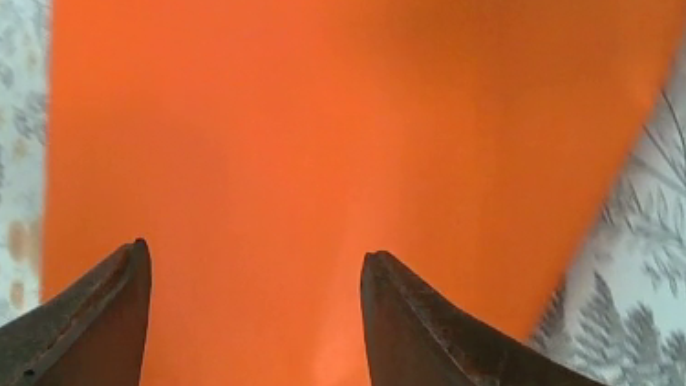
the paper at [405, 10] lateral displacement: Right by 41 millimeters.
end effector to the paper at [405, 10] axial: 82 millimeters.
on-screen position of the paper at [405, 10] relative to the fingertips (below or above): Above.
